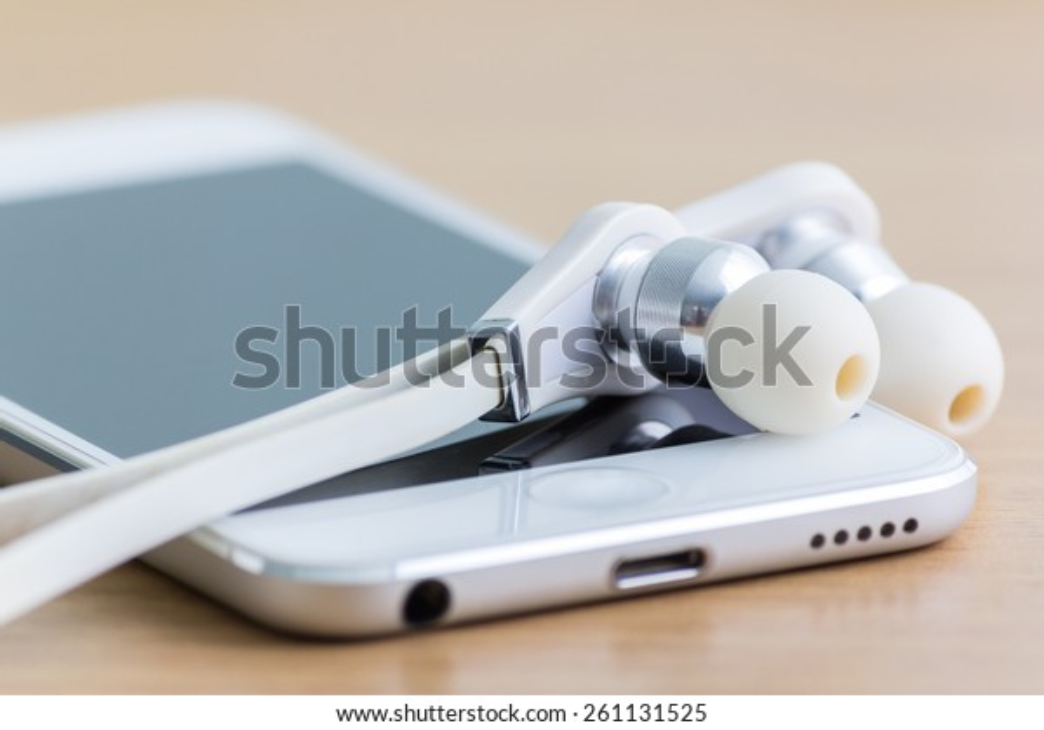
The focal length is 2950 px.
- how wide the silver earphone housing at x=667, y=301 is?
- It measures about 13mm.
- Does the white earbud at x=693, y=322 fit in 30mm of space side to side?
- Yes.
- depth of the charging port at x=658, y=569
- It's about 245mm away.
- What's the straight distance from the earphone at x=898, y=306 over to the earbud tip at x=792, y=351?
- Roughly 25mm.
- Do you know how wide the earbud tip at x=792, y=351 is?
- Something like 14mm.
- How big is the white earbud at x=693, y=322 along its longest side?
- Around 33mm, longest side.
